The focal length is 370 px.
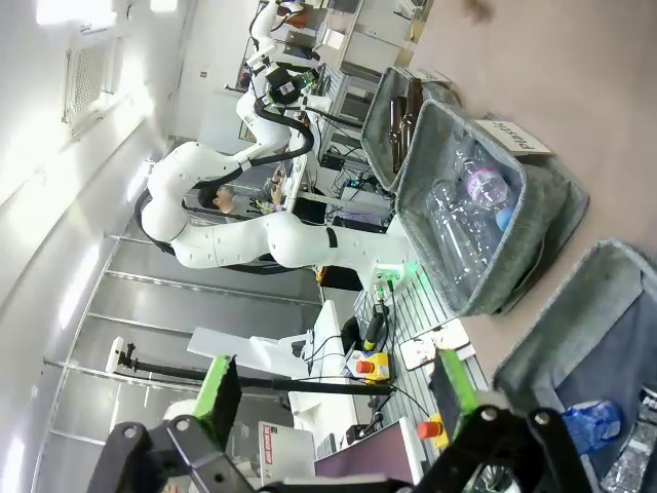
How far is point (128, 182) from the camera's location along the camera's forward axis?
3637 millimetres

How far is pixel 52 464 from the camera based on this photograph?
185.0 cm

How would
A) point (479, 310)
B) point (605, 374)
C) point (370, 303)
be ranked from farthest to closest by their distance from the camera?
1. point (370, 303)
2. point (479, 310)
3. point (605, 374)

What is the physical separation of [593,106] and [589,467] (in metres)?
0.424

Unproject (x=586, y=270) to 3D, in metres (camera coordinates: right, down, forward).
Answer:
(0.247, 0.015, 0.294)

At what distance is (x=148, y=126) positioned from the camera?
12.738 ft

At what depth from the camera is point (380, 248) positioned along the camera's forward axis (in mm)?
1017

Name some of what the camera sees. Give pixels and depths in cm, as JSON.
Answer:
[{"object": "basket", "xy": [575, 329], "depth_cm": 34.1}]

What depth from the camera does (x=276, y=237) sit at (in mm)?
928

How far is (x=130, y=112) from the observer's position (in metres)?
3.214

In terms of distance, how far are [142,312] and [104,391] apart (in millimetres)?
895

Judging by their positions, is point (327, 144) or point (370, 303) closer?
point (370, 303)

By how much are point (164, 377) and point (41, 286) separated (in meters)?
1.206

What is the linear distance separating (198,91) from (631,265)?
5.464 m

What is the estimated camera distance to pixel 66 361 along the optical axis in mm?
2426

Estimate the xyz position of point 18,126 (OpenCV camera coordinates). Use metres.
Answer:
(-1.764, -0.730, 1.487)

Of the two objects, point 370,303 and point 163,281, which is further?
point 163,281

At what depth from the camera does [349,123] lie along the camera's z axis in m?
2.139
